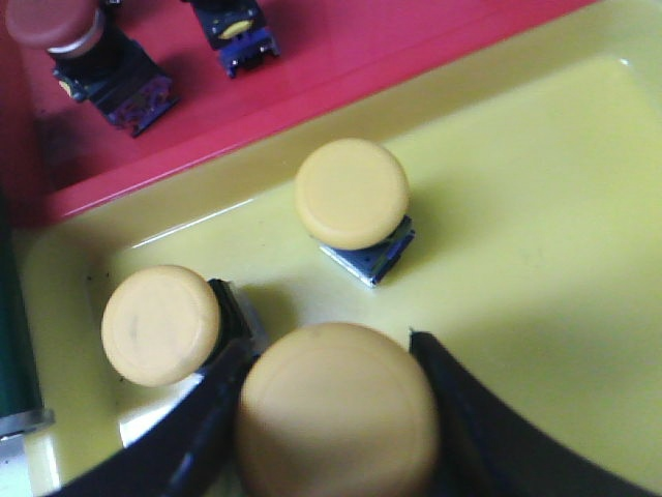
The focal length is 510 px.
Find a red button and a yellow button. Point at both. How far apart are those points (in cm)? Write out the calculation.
Red button: at (57, 23), depth ≈ 20.0 cm
Yellow button: at (337, 415), depth ≈ 8.5 cm
Offset across the image ≈ 15.5 cm
Depth offset = 20.0 − 8.5 = 11.5 cm
Total distance = √(offset across the image² + depth offset²) = √(15.5² + 11.5²) = 19.3 cm
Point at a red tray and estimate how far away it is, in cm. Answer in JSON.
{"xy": [341, 53], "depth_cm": 26.7}
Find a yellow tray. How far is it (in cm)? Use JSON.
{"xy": [539, 207], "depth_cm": 23.5}
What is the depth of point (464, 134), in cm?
25.0
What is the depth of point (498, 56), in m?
0.23
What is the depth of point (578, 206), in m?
0.23
